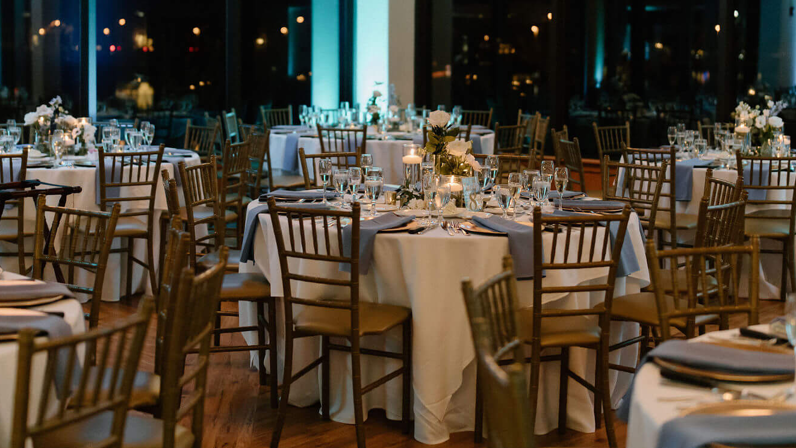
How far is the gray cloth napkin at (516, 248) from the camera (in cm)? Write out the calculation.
Endpoints: (477, 215), (527, 278)
Physical size ≈ 36.3 cm
Size in pixels = √((527 − 477)² + (278 − 215)²) = 80 px
Focal length ≈ 1050 px
Depth = focal length × physical size ÷ size in pixels = 1050 × 36.3 ÷ 80 = 476.4 cm
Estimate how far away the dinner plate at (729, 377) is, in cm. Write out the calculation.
Endpoints: (652, 360), (793, 377)
Physical size ≈ 36.3 cm
Size in pixels = √((793 − 652)² + (377 − 360)²) = 142 px
Depth = focal length × physical size ÷ size in pixels = 1050 × 36.3 ÷ 142 = 268.4 cm
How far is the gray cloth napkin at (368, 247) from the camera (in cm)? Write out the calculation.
Endpoints: (413, 215), (362, 274)
Physical size ≈ 35.8 cm
Size in pixels = √((413 − 362)² + (274 − 215)²) = 78 px
Depth = focal length × physical size ÷ size in pixels = 1050 × 35.8 ÷ 78 = 481.9 cm
